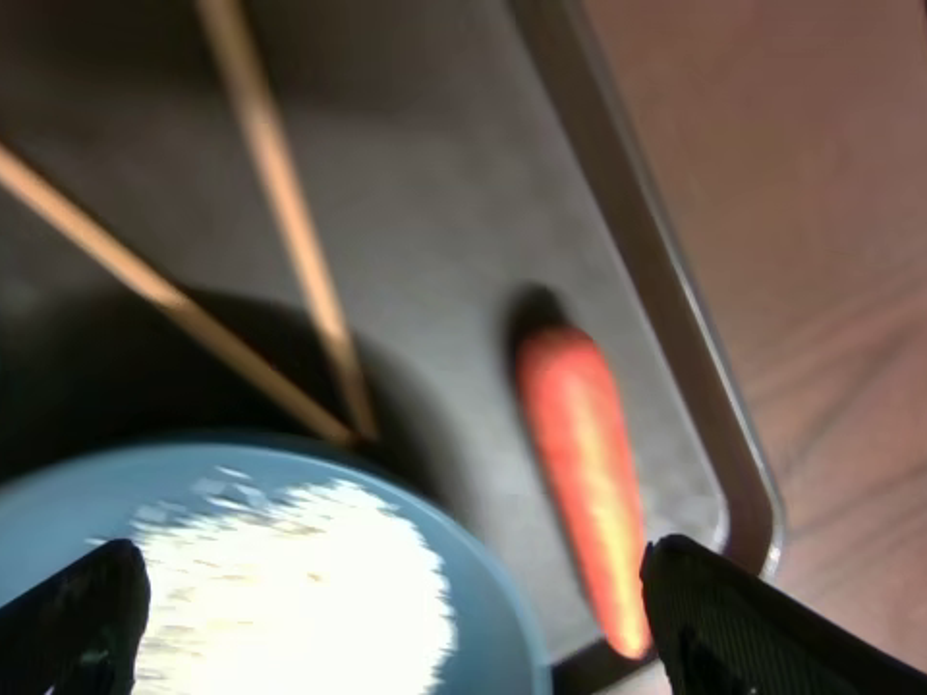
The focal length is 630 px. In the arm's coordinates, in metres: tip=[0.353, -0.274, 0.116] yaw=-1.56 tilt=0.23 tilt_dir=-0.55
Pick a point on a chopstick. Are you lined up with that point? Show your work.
Chopstick: pixel (107, 251)
Going straight down, the gripper lands at: (348, 360)
Gap right in the picture ≈ -0.072 m
Gap up in the picture ≈ 0.036 m
Picture right, in the arm's axes = (cos(yaw), sin(yaw)) = (cos(-1.56), sin(-1.56)) = (0.011, -1.000)
Picture up, in the arm's axes = (-sin(yaw), cos(yaw)) = (1.000, 0.011)
Move = gap right * picture right + gap up * picture up = -0.072 * (0.011, -1.000) + 0.036 * (1.000, 0.011) = (0.035, 0.072) m
Goal = tip + move = (0.353, -0.274) + (0.035, 0.072) = (0.388, -0.202) m
Length of the move = sqrt(0.035^2 + 0.072^2) = 0.080 m
Lined up (within 0.02 m)? 0.080 >= 0.02, so no
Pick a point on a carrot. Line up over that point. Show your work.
Carrot: pixel (570, 394)
Going straight down, the gripper lands at: (348, 360)
Gap right in the picture ≈ 0.067 m
Gap up in the picture ≈ -0.006 m
Picture right, in the arm's axes = (cos(yaw), sin(yaw)) = (cos(-1.56), sin(-1.56)) = (0.011, -1.000)
Picture up, in the arm's axes = (-sin(yaw), cos(yaw)) = (1.000, 0.011)
Move = gap right * picture right + gap up * picture up = 0.067 * (0.011, -1.000) + (-0.006) * (1.000, 0.011) = (-0.005, -0.067) m
Goal = tip + move = (0.353, -0.274) + (-0.005, -0.067) = (0.348, -0.341) m
Length of the move = sqrt((-0.005)^2 + (-0.067)^2) = 0.067 m
Already lined up (within 0.02 m)? 0.067 >= 0.02, so no
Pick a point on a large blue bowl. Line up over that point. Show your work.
Large blue bowl: pixel (16, 537)
Going straight down, the gripper lands at: (348, 360)
Gap right in the picture ≈ -0.105 m
Gap up in the picture ≈ -0.050 m
Picture right, in the arm's axes = (cos(yaw), sin(yaw)) = (cos(-1.56), sin(-1.56)) = (0.011, -1.000)
Picture up, in the arm's axes = (-sin(yaw), cos(yaw)) = (1.000, 0.011)
Move = gap right * picture right + gap up * picture up = -0.105 * (0.011, -1.000) + (-0.050) * (1.000, 0.011) = (-0.051, 0.104) m
Goal = tip + move = (0.353, -0.274) + (-0.051, 0.104) = (0.302, -0.170) m
Length of the move = sqrt((-0.051)^2 + 0.104^2) = 0.116 m
Already lined up (within 0.02 m)? 0.116 >= 0.02, so no
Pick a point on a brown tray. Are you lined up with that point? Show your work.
Brown tray: pixel (454, 184)
Going straight down, the gripper lands at: (348, 360)
Gap right in the picture ≈ 0.034 m
Gap up in the picture ≈ 0.057 m
Picture right, in the arm's axes = (cos(yaw), sin(yaw)) = (cos(-1.56), sin(-1.56)) = (0.011, -1.000)
Picture up, in the arm's axes = (-sin(yaw), cos(yaw)) = (1.000, 0.011)
Move = gap right * picture right + gap up * picture up = 0.034 * (0.011, -1.000) + 0.057 * (1.000, 0.011) = (0.057, -0.033) m
Goal = tip + move = (0.353, -0.274) + (0.057, -0.033) = (0.410, -0.307) m
Length of the move = sqrt(0.057^2 + (-0.033)^2) = 0.066 m
Lined up (within 0.02 m)? 0.066 >= 0.02, so no
